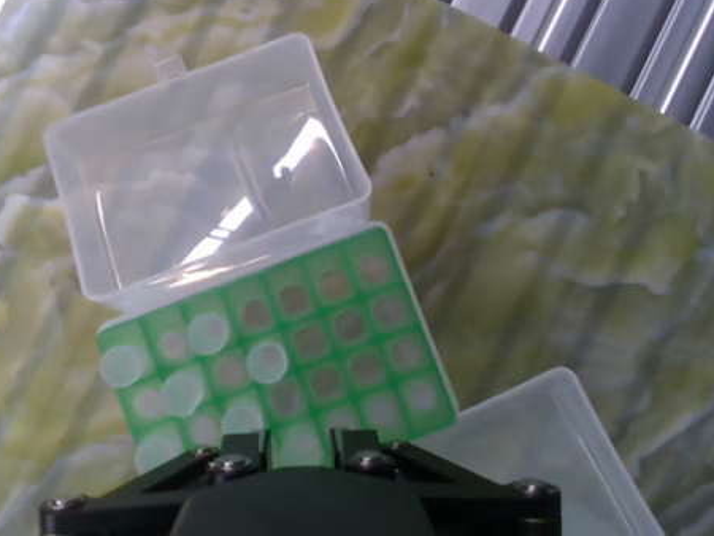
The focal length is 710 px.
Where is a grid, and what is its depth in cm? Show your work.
Pixel: (321, 362)
Edges: (132, 431), (423, 321)
Span in pixels = sqrt((423 - 132)**2 + (431 - 321)**2) = 311 px
Physical span ~ 11.9 cm
Distance = focal length * physical span / span in pixels = 710 * 11.9 / 311 = 27.2 cm
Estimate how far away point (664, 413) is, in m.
0.413
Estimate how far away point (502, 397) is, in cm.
32.2
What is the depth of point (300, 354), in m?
0.276
